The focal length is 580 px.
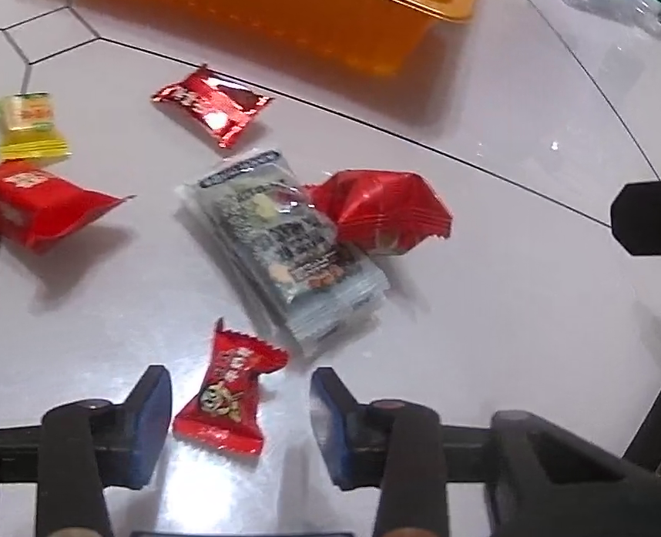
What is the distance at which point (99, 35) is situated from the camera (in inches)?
11.56

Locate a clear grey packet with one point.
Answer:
(286, 245)

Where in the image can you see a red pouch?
(378, 210)

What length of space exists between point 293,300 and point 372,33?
0.169m

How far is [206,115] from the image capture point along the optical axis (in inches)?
10.15

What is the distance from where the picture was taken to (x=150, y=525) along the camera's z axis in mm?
167

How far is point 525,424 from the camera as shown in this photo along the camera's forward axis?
9.5 centimetres

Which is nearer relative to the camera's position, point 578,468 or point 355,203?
point 578,468

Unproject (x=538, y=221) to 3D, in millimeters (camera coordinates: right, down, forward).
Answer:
(109, -23, 285)

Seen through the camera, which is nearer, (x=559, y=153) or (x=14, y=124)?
(x=14, y=124)

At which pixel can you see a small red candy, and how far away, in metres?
(228,395), 0.181 metres

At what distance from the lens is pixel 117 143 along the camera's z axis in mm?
251

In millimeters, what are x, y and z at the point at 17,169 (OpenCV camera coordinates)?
(-128, -41, 209)

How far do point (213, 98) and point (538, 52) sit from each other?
261 mm

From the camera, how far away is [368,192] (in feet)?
0.672

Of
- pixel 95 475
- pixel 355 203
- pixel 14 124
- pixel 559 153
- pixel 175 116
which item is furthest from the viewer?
pixel 559 153

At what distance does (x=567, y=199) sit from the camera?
302 millimetres

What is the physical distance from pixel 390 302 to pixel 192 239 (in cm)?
8.5

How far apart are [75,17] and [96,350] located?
0.222 m

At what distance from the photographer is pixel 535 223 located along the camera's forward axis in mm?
284

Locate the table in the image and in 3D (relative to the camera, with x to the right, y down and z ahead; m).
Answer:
(528, 214), at (0.104, -0.027, 0.286)
